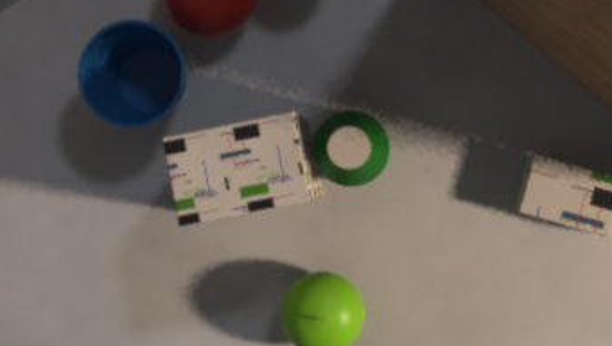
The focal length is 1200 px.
farthest of the bottle at (350,147) and pixel (478,86) - pixel (478,86)
measured distance pixel (133,312) to the bottle at (350,147) - 27 cm
the box at (569,194) depth value - 93 cm
real distance pixel (478,86) to pixel (553,219) - 13 cm
pixel (580,198) depth - 93 cm
